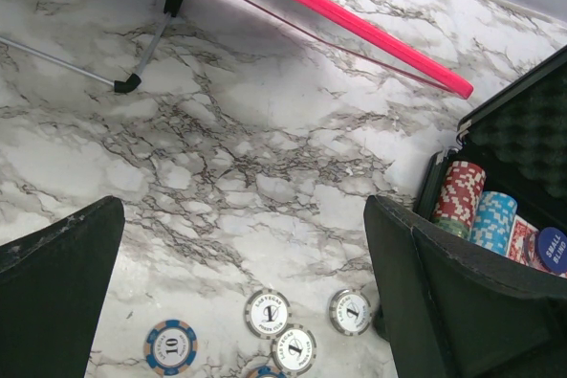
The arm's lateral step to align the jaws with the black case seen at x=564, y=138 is 29.6 centimeters right.
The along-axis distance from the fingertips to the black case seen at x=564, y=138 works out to 18.0 centimeters.
